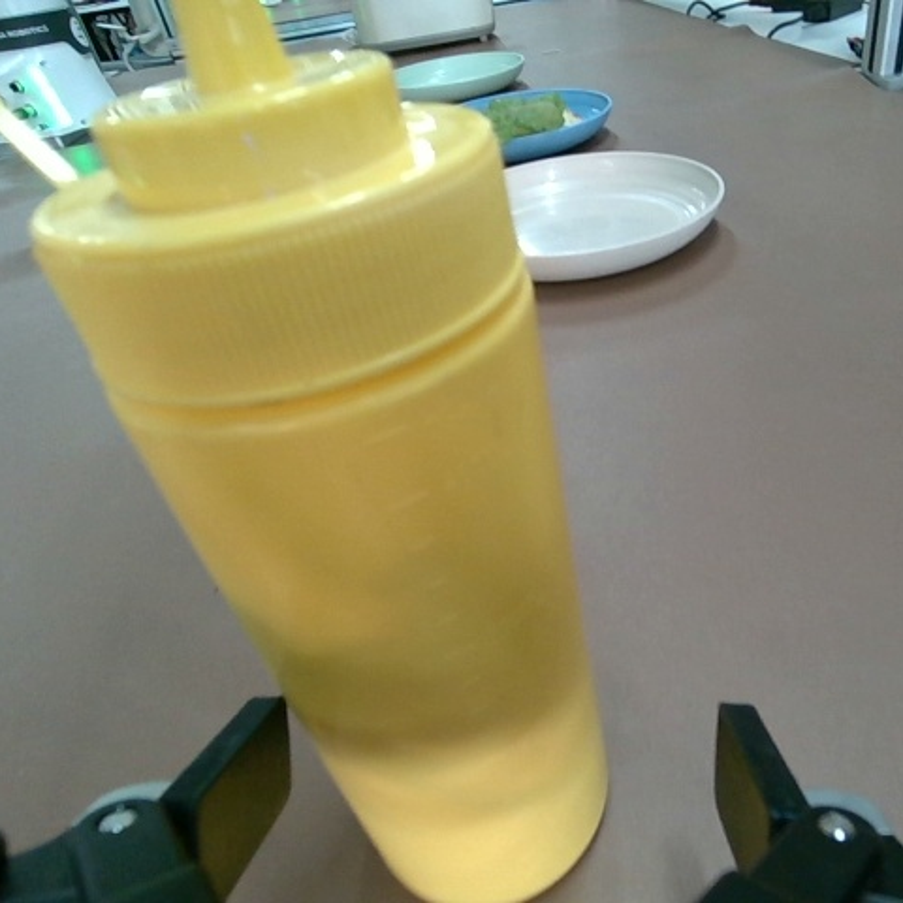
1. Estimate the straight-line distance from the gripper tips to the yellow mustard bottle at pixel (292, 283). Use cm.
11.9
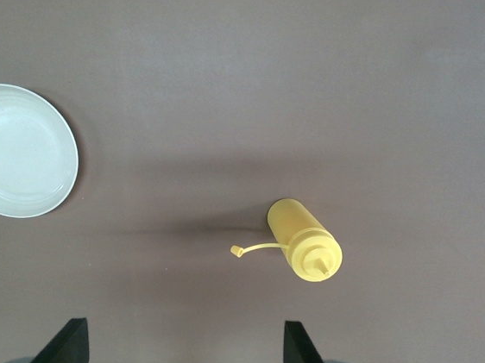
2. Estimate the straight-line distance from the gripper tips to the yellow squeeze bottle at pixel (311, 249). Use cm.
25.8
